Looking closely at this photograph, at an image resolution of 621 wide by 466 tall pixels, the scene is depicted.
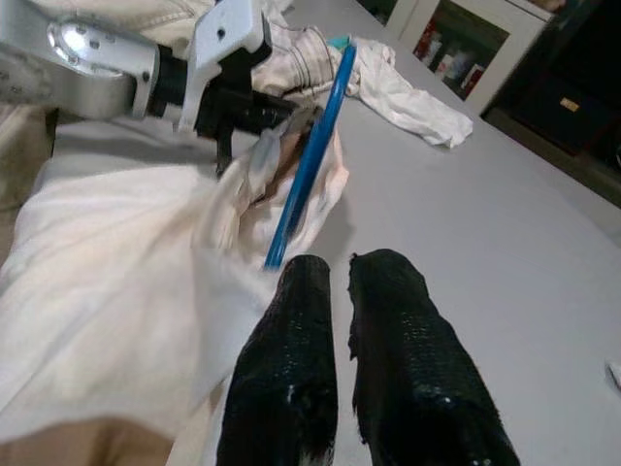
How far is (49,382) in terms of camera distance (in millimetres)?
192

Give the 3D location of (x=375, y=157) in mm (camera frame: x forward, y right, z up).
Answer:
(504, 89, 89)

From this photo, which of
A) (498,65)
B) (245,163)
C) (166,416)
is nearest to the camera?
(166,416)

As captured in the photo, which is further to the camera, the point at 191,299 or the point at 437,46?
the point at 437,46

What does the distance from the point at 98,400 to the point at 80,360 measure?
0.02m

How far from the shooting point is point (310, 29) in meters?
0.41

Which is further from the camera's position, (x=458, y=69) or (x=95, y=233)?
(x=458, y=69)

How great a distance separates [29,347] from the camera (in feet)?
0.66

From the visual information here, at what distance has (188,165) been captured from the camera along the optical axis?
0.34 metres

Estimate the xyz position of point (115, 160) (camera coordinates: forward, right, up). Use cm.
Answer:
(32.1, -15.5, 5.4)

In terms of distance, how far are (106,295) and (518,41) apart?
1313 millimetres

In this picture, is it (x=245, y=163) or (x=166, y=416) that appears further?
(x=245, y=163)

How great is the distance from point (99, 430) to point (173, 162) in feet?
0.72

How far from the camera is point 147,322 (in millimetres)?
231

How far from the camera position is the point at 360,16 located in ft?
3.37

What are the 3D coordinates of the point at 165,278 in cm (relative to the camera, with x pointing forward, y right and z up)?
(25.7, -9.2, -3.3)

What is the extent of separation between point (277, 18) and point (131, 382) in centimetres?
54.2

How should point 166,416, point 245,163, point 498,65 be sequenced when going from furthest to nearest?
point 498,65
point 245,163
point 166,416

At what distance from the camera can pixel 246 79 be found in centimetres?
26.0

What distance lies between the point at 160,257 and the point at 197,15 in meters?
0.33

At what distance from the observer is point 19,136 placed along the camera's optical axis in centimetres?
31.4

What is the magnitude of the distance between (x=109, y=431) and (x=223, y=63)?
8.35 inches

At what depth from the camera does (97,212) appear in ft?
0.91
